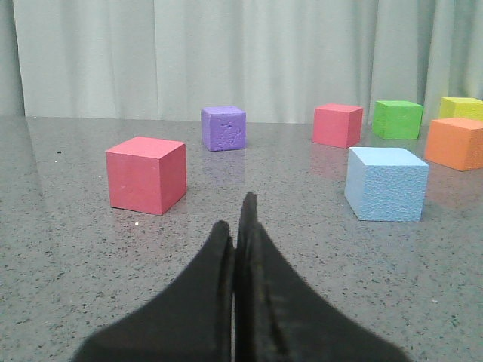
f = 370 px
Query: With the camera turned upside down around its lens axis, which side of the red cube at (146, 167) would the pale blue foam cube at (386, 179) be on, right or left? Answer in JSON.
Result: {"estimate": "left"}
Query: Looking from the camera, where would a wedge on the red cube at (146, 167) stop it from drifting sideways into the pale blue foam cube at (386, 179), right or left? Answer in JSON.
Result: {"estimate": "right"}
